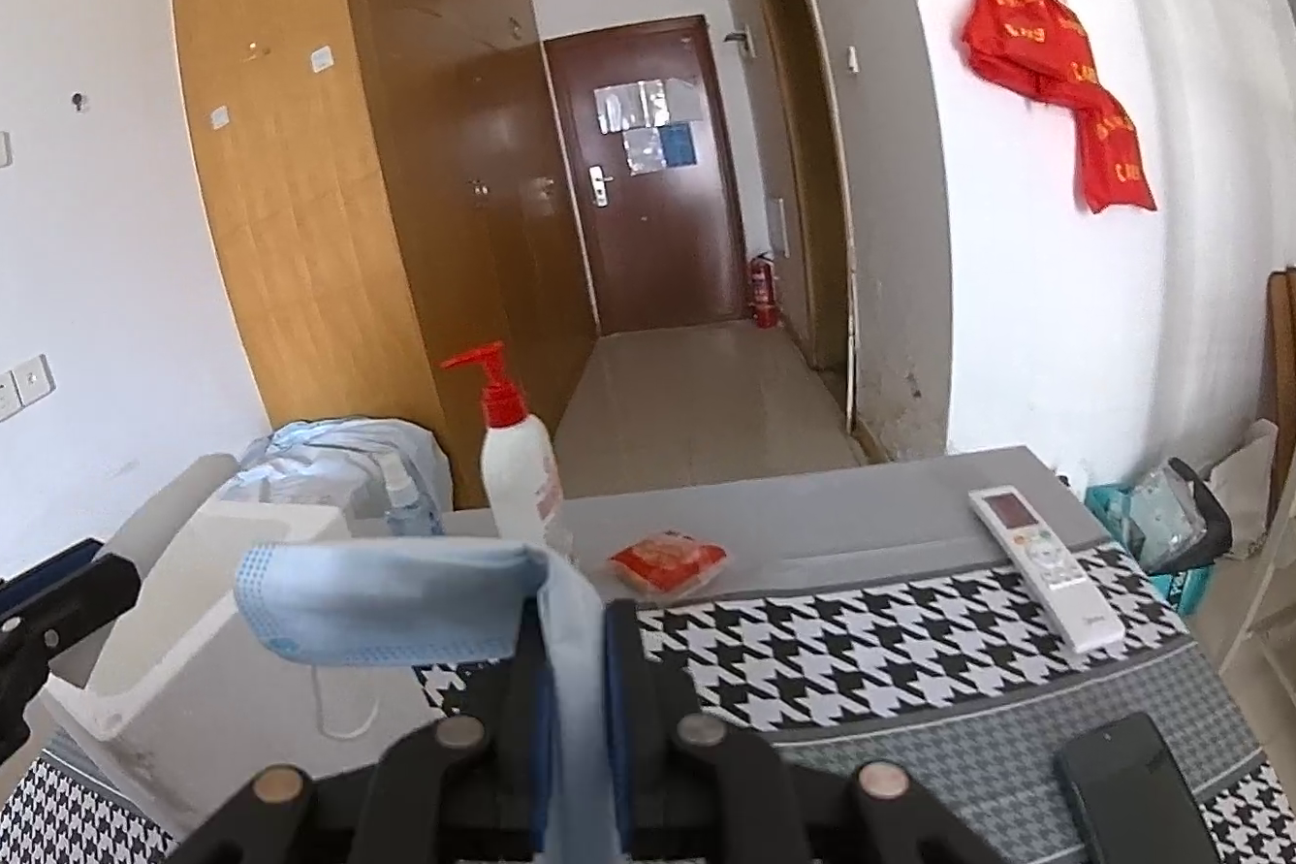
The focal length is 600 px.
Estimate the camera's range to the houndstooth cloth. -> about 12.9 in
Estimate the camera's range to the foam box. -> about 8.5 in
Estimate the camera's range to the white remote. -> about 12.5 in
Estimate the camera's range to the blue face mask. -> about 4.6 in
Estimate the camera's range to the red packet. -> about 16.7 in
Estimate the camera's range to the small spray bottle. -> about 17.4 in
